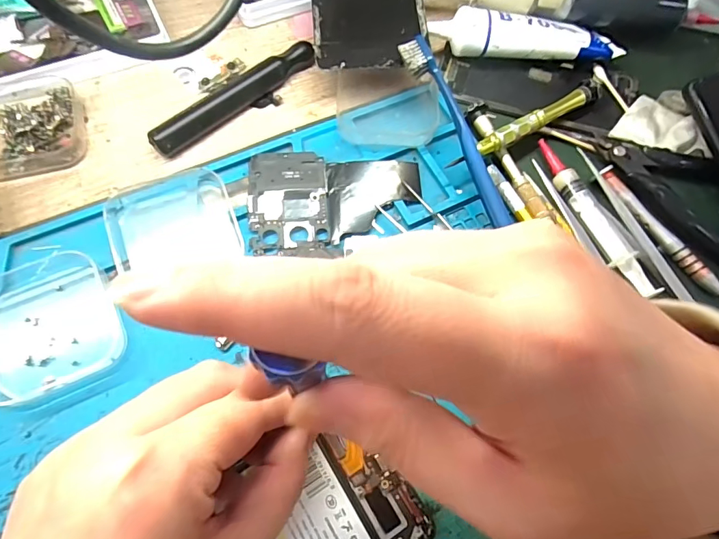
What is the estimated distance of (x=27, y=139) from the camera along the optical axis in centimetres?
25.7

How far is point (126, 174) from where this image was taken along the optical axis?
0.269m

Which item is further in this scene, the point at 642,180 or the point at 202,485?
the point at 642,180

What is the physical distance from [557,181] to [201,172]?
0.707 ft

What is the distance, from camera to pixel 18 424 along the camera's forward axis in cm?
20.4

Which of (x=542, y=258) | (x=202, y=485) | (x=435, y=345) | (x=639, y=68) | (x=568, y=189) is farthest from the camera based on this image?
(x=639, y=68)

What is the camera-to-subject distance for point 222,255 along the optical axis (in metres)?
0.239

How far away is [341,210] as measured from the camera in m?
0.253

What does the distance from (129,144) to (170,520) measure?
0.233m

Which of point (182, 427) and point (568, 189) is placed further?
point (568, 189)

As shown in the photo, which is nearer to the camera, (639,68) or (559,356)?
(559,356)

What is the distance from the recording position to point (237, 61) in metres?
0.302

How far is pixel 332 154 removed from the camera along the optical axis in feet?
0.881

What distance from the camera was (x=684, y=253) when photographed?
9.78 inches

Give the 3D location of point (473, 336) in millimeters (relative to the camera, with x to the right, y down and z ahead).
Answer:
(20, 12, 79)

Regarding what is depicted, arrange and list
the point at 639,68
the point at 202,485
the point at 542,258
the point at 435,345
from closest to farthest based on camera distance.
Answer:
the point at 435,345
the point at 542,258
the point at 202,485
the point at 639,68

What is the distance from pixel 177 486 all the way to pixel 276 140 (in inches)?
8.03

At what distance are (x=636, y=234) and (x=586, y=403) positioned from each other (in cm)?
20.8

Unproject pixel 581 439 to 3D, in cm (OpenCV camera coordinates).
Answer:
(4.3, 3.3, 8.4)

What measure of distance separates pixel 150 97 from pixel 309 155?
120 mm

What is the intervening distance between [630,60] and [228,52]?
29.5 cm

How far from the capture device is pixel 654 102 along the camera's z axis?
292 mm

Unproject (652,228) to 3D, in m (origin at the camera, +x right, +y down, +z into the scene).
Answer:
(0.173, -0.024, 0.256)
